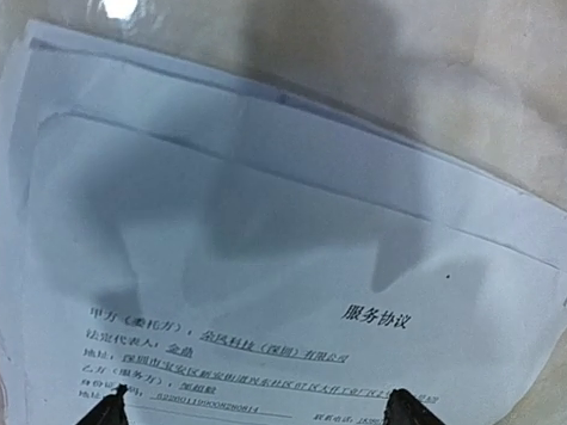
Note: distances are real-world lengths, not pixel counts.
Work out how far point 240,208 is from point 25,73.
roughly 0.065 m

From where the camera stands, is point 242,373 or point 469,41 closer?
point 469,41

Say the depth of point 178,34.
roughly 0.085 m

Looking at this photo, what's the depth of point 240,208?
roughly 0.106 m

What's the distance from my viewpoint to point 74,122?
roughly 0.089 m

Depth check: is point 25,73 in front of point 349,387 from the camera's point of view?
yes

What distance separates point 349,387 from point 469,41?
roughly 0.125 m

